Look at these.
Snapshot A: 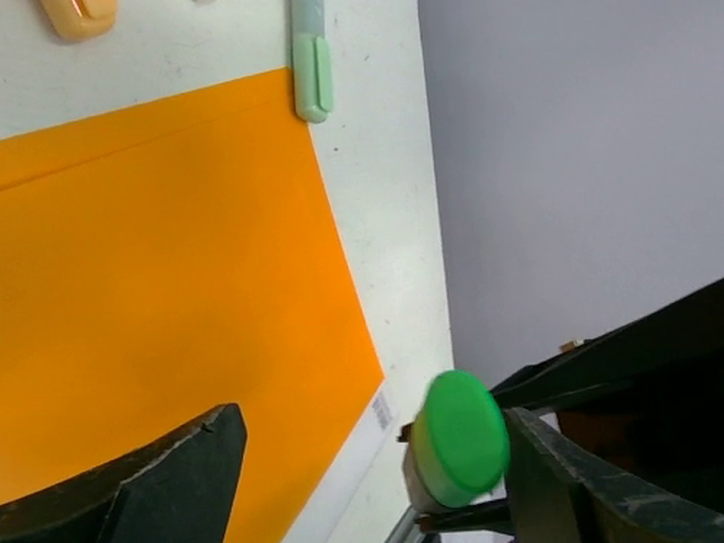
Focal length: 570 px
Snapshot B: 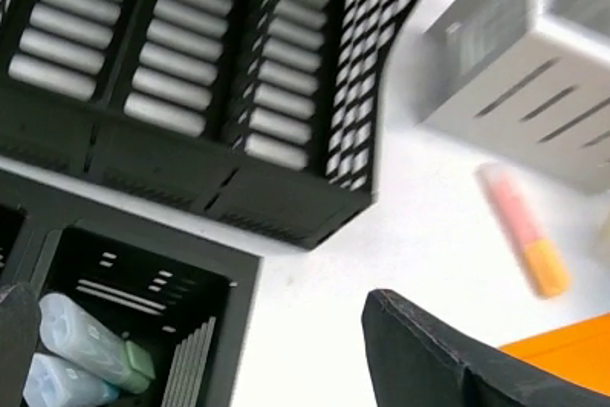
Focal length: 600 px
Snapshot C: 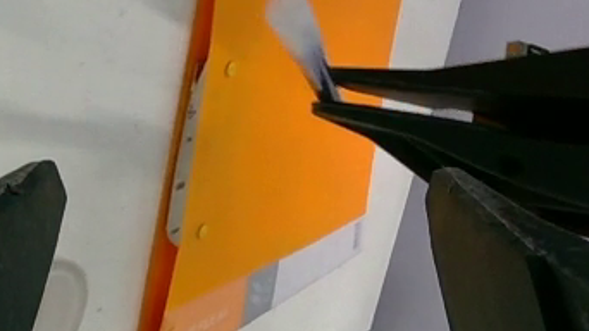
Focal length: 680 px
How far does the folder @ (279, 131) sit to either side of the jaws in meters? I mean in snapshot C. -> right: 0.013
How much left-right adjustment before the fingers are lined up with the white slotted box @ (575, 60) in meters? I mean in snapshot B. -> right: 0.254
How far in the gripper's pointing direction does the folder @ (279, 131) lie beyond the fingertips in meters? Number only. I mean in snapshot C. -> 0.170
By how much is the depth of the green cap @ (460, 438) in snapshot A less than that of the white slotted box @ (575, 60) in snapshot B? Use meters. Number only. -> 0.288
